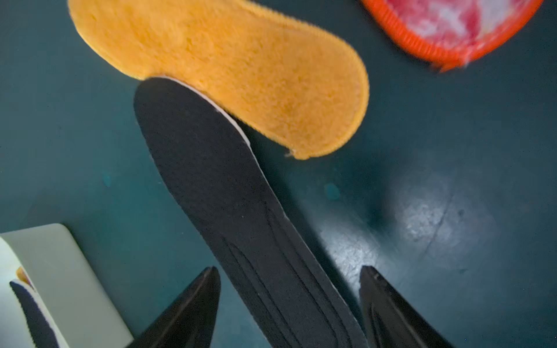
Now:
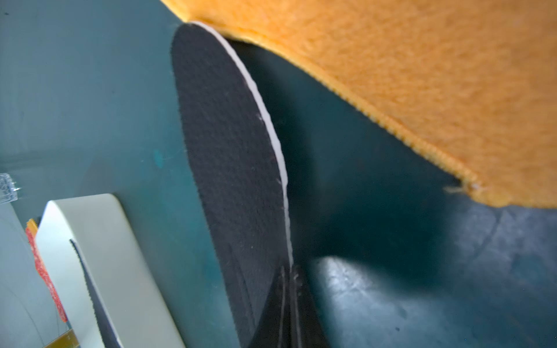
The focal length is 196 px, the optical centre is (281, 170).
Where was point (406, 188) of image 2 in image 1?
[267, 164]
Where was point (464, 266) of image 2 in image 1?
[303, 203]
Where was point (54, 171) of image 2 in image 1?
out of view
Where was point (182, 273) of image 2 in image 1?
[136, 280]
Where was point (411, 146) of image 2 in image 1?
[262, 138]
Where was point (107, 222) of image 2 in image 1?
[57, 250]
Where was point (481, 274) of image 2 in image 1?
[311, 205]
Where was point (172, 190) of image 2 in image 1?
[121, 204]
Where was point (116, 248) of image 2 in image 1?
[68, 273]
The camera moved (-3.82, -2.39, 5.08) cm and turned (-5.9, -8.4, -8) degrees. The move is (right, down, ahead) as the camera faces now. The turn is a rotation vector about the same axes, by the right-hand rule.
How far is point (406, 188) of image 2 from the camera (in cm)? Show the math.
Match in image 1: (267, 164)
Lens distortion: small
Corrected for the turn = (267, 164) rotated by (5.9, 8.4, 8) degrees = (298, 144)
Parallax in x = 298 - 406 = -108 px
Pixels from centre = 298 - 281 = 17 px
Depth = (focal length × move right - pixels from centre × move ahead) / parallax = (196 × (-3.82) - 17 × 5.08) / (-108) = (-748.72 - 86.36) / (-108) = -835.08 / (-108) = 7.7 cm
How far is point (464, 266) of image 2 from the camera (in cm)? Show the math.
Match in image 1: (303, 203)
Lens distortion: small, but non-square pixels can throw off triangulation
Depth ≈ 7.3 cm
